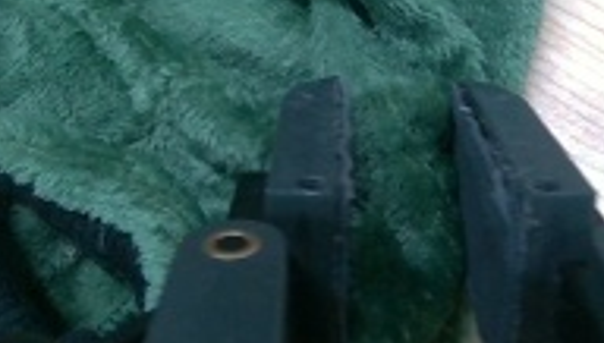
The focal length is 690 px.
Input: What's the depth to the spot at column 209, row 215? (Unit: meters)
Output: Roughly 0.095 m
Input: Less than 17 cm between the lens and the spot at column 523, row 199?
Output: Yes
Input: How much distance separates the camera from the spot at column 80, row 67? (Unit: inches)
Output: Roughly 4.3 in
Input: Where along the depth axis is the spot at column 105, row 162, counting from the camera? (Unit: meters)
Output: Roughly 0.093 m
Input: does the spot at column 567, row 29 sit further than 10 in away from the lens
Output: No
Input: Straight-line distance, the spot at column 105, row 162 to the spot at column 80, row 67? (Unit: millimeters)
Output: Roughly 23 mm
